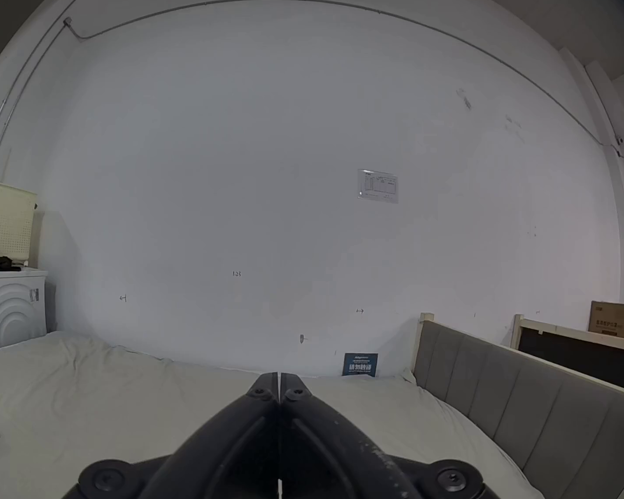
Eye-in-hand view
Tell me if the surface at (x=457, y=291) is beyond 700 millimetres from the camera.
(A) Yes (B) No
(A)
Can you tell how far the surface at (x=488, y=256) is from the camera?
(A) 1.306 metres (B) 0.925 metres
(A)
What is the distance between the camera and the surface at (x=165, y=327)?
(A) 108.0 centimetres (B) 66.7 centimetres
(A)
